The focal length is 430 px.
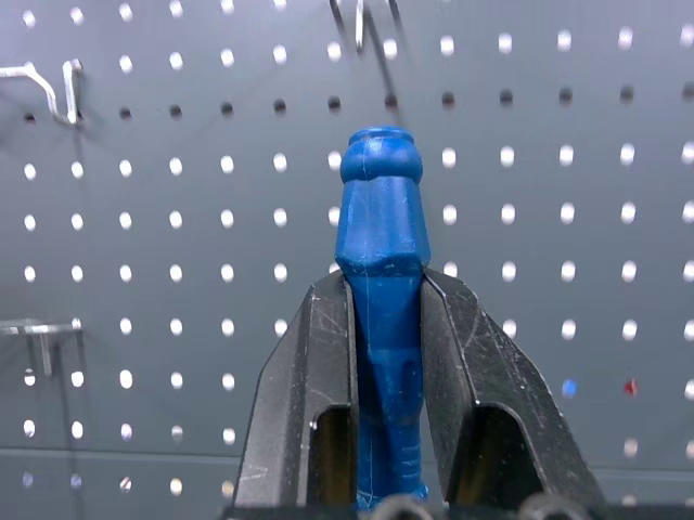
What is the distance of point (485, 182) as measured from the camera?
0.169 m

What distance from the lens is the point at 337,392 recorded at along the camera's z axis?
0.062 metres

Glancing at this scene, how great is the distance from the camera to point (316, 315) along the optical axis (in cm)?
7.8

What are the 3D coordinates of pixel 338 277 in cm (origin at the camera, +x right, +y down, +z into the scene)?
(-0.2, 0.4, 9.3)

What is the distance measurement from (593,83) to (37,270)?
0.245 meters

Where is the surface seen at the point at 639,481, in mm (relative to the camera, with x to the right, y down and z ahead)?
(114, 86, 165)

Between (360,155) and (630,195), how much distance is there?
12.6 centimetres

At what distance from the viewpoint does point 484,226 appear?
0.169 m

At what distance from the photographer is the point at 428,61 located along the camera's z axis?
17.2 centimetres

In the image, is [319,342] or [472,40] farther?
[472,40]

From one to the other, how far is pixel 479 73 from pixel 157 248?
0.495 ft

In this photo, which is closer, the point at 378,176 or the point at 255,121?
the point at 378,176

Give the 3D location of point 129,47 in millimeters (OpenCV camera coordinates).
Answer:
(-94, -93, 183)

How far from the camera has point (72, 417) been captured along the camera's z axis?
18.2 centimetres

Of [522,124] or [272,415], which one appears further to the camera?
[522,124]

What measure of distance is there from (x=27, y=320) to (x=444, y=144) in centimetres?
19.2

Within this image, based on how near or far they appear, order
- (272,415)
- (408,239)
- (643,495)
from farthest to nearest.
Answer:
(643,495) > (408,239) > (272,415)

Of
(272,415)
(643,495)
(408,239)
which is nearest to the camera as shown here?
(272,415)

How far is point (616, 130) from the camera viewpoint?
166mm

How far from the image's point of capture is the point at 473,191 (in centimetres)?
17.0

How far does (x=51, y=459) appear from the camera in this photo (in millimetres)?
183

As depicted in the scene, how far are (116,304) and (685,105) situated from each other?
0.245 meters
